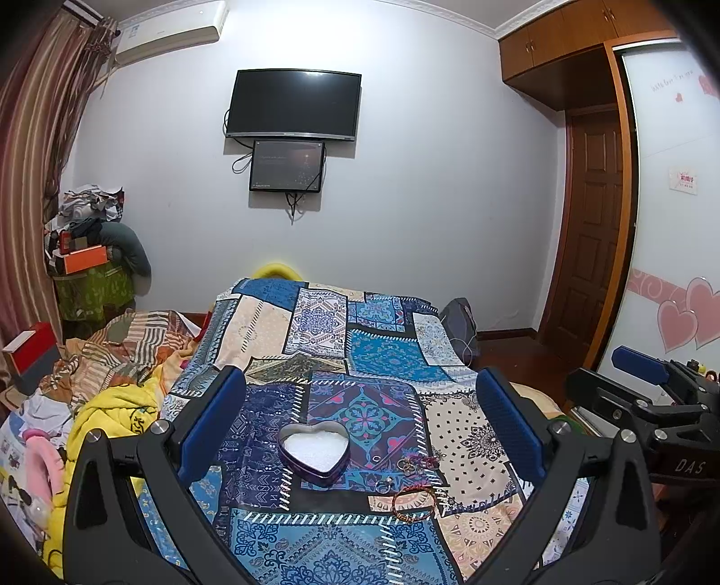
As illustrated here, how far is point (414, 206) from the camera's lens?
1.62 meters

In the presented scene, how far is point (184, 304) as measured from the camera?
151.8 centimetres

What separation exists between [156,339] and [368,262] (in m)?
1.24

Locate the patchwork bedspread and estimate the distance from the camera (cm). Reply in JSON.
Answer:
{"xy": [387, 356], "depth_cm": 76.4}

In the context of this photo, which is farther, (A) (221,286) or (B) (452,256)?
(B) (452,256)

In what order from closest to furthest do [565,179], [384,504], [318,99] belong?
[384,504] < [318,99] < [565,179]

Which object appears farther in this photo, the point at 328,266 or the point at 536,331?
the point at 536,331

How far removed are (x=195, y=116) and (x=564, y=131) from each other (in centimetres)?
274.2

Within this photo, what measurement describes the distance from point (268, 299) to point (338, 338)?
0.25 metres

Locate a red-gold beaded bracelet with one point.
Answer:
[413,502]

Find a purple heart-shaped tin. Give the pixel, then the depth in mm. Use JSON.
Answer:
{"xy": [314, 452], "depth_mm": 318}

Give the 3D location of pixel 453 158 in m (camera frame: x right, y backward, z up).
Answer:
(0.594, -1.563, 0.847)

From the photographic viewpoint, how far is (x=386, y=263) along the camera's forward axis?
5.584 feet

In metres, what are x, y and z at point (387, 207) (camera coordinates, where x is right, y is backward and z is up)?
(0.157, -1.593, 0.493)

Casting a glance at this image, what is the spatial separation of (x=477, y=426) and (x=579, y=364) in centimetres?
181.0

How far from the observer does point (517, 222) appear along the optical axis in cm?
179.1

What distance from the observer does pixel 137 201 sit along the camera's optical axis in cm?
125.0

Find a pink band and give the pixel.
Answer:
[431, 463]

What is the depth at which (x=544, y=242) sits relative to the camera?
74.52 inches

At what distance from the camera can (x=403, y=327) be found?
0.90m

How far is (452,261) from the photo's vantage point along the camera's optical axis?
5.844ft

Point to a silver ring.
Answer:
(385, 485)
